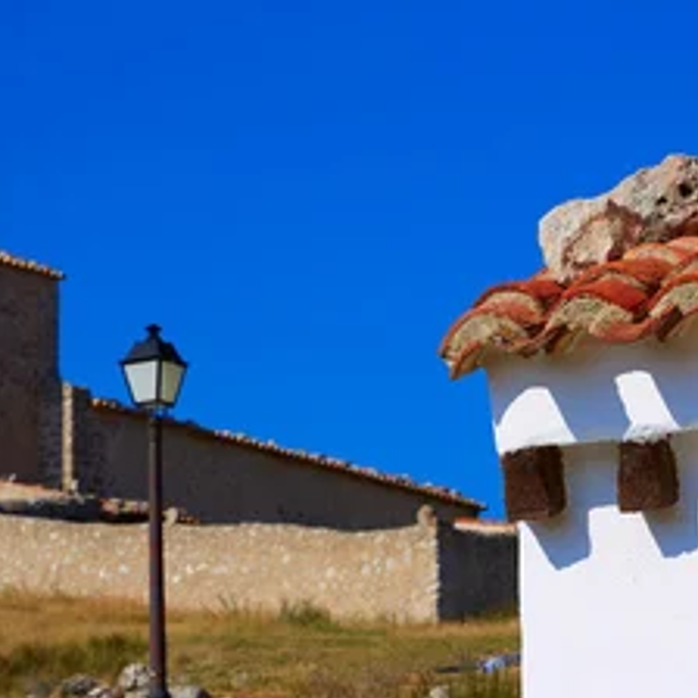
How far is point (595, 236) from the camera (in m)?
6.281
